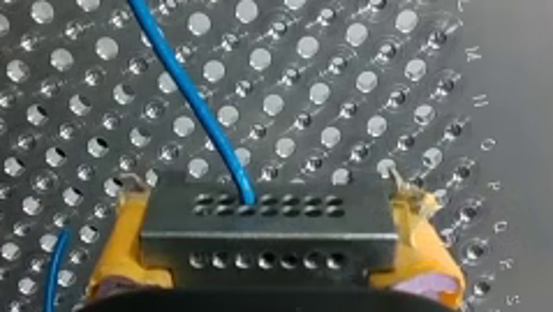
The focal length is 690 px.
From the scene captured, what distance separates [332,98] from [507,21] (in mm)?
82

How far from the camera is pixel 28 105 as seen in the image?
0.990 ft

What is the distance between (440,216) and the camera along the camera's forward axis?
343 mm

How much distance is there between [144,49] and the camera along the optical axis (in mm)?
297

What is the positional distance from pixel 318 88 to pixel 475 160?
83mm

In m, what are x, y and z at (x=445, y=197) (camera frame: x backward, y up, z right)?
(-0.340, -0.020, 0.082)

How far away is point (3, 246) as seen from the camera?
0.330 metres

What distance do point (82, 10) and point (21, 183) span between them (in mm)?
85

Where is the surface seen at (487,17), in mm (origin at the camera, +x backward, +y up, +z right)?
(-305, 60, 91)

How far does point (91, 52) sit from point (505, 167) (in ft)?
0.645

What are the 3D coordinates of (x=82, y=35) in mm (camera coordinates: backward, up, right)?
(-295, 50, -82)

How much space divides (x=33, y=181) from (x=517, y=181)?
22.6cm

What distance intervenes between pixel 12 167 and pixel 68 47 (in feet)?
0.205

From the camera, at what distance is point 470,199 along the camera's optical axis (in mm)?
339

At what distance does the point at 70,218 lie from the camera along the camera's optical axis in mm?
322

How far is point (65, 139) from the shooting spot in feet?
1.010

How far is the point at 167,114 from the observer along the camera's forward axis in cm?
31.2

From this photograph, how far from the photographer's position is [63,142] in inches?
12.13
